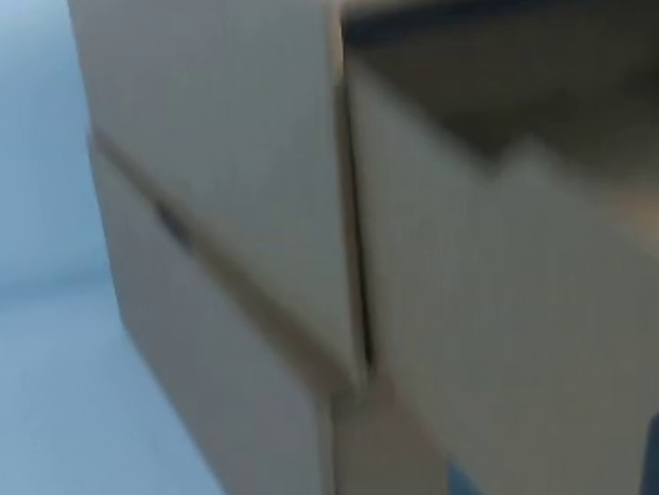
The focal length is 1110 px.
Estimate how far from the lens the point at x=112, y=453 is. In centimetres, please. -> roughly 49.7cm
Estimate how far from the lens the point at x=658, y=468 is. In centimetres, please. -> roughly 11.2cm
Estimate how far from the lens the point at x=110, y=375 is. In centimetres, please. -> roughly 55.6cm
